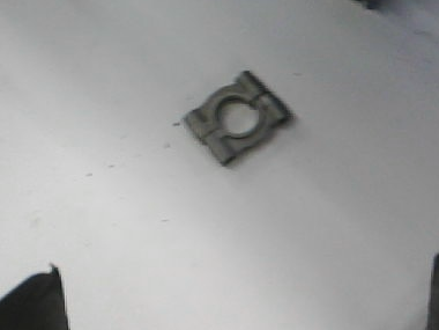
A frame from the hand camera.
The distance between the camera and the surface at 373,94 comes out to 34.4cm.
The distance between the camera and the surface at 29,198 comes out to 34.9cm.
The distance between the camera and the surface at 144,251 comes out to 33.2cm.
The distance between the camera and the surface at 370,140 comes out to 33.6cm.
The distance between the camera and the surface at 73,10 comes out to 38.3cm.
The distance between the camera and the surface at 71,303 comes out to 32.8cm.
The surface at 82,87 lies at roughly 36.6cm from the camera.
